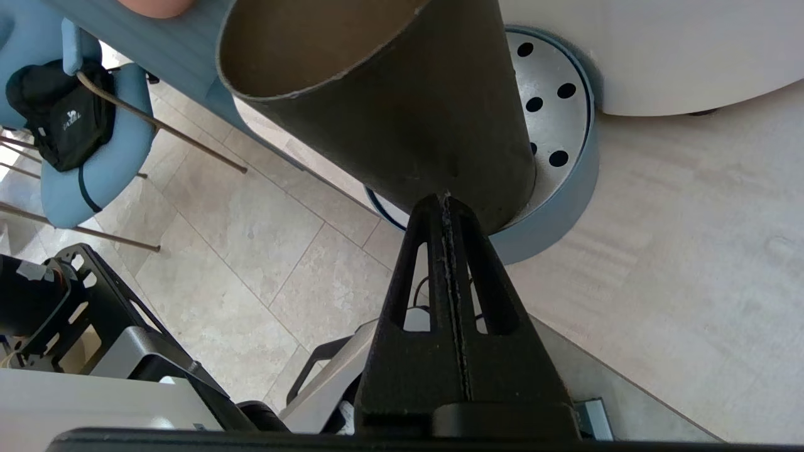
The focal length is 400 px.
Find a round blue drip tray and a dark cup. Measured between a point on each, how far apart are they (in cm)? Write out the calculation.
Round blue drip tray: pixel (566, 182), depth ≈ 16.7 cm
Dark cup: pixel (382, 100), depth ≈ 9.3 cm
Offset in the image plane ≈ 7.3 cm
Depth offset = 16.7 - 9.3 = 7.4 cm
Total distance = √(offset in the image plane² + depth offset²) = √(7.3² + 7.4²) = 10.4 cm
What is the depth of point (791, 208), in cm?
17.0
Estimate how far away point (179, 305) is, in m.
1.539
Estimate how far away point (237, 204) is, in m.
1.567
